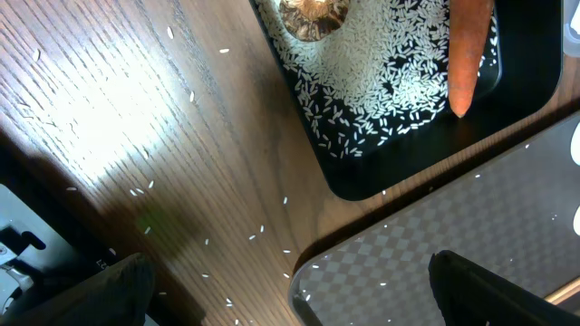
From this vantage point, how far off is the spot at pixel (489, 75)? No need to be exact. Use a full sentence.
The spot at pixel (489, 75) appears at a camera distance of 24cm.
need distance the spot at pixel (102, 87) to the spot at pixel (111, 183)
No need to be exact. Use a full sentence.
A string stretched from the spot at pixel (102, 87) to the spot at pixel (111, 183) would measure 7cm.
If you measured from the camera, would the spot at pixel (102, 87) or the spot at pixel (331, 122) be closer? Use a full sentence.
Between the spot at pixel (102, 87) and the spot at pixel (331, 122), the one more in the foreground is the spot at pixel (102, 87).
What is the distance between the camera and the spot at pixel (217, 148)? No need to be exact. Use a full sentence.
The camera sees the spot at pixel (217, 148) at a depth of 22cm.
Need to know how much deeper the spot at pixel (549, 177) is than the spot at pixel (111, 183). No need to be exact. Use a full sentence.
Along the optical axis, the spot at pixel (549, 177) is offset behind the spot at pixel (111, 183) by 9cm.
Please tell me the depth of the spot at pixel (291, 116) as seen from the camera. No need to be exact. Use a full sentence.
Relative to the camera, the spot at pixel (291, 116) sits at a depth of 22cm.
